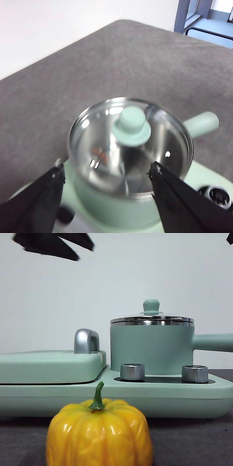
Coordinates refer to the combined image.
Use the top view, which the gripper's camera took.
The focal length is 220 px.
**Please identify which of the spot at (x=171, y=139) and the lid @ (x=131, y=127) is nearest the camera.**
The lid @ (x=131, y=127)

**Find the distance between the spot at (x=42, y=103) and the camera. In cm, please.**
Approx. 55.8 centimeters

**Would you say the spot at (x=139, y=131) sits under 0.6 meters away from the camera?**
Yep

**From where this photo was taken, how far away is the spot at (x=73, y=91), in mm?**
Approx. 599 millimeters

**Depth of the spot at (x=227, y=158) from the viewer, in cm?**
Approx. 45.5 centimeters

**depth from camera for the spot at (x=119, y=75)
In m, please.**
Approx. 0.667 meters

